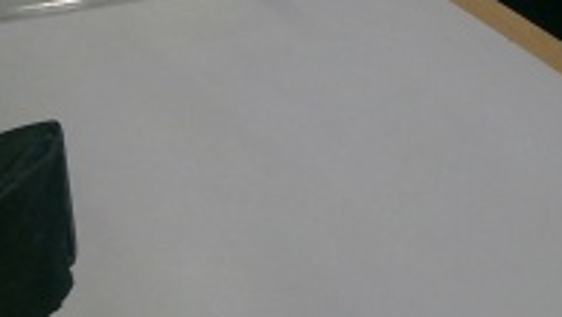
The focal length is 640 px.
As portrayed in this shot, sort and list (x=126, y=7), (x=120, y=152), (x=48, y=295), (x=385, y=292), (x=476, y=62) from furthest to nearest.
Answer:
(x=476, y=62) → (x=126, y=7) → (x=120, y=152) → (x=385, y=292) → (x=48, y=295)

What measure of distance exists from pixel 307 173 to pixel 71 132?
0.107 meters

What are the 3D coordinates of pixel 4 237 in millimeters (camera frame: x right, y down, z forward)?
(-28, 8, 66)

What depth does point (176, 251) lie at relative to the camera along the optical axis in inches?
9.74

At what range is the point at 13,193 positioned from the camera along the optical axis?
0.068 metres

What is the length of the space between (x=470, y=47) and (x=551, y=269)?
0.188 metres

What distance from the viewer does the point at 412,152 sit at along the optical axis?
12.91 inches

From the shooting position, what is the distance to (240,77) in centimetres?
34.0

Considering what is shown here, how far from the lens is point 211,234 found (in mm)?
257

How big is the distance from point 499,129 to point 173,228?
205 millimetres

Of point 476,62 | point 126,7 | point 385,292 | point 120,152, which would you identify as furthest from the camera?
point 476,62

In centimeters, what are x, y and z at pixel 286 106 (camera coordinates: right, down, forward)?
(0.4, -2.8, 33.1)

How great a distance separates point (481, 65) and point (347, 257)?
0.687ft

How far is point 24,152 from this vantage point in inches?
2.87

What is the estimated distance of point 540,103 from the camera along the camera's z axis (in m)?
0.396

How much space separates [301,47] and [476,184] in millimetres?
130

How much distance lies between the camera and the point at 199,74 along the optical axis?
332 millimetres

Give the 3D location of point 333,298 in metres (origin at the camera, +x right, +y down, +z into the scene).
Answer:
(0.021, 0.053, 0.249)

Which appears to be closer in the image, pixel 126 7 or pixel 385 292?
pixel 385 292

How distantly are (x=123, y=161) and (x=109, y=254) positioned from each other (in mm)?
50

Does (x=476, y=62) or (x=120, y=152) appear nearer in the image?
(x=120, y=152)

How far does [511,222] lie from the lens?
306mm

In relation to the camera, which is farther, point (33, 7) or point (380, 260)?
point (33, 7)
